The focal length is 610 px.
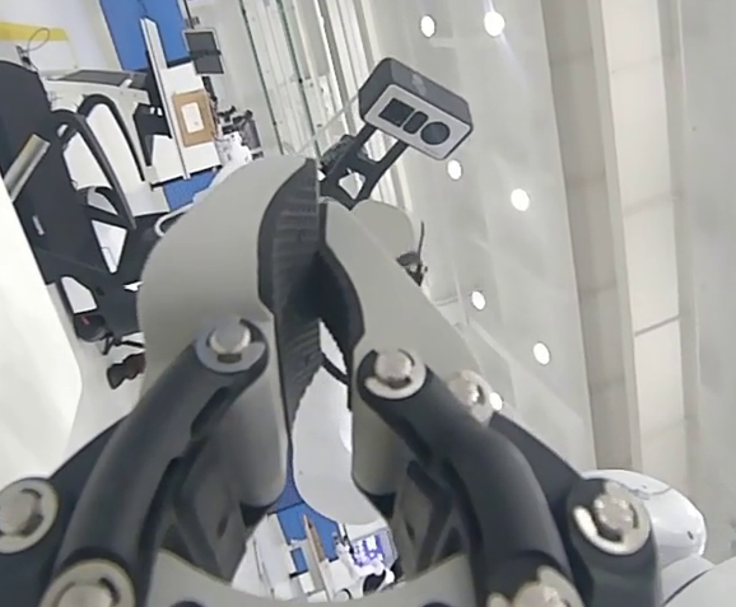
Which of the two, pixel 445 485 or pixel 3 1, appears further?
pixel 3 1

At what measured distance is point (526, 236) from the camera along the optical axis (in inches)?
213.09

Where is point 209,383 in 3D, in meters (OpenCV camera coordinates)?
(-0.022, 0.011, 0.085)

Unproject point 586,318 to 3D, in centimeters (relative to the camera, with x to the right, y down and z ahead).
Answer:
(176.0, 10.8, 517.1)

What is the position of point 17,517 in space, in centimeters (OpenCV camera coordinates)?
(-4.0, 2.5, 6.9)

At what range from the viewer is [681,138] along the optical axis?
3.905 m

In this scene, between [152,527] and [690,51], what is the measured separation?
14.200 ft

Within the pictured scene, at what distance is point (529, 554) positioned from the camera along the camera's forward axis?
6.9 centimetres

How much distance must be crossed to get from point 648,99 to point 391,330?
172.22 inches

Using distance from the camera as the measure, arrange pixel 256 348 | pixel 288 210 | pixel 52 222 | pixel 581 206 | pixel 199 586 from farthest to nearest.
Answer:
1. pixel 581 206
2. pixel 52 222
3. pixel 288 210
4. pixel 256 348
5. pixel 199 586

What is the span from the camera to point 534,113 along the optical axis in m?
4.808

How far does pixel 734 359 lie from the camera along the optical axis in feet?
13.859

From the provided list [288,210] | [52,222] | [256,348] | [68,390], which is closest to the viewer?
[256,348]

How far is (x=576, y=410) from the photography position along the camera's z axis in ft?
18.178

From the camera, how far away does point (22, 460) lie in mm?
491

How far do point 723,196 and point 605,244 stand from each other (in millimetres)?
1086

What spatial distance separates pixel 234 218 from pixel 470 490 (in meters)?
0.060

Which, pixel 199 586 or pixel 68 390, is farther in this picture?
pixel 68 390

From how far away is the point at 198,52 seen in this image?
12.975 feet

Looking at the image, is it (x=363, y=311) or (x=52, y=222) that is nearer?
(x=363, y=311)

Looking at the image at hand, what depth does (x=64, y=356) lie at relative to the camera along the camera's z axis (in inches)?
25.84

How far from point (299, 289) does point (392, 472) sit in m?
0.042
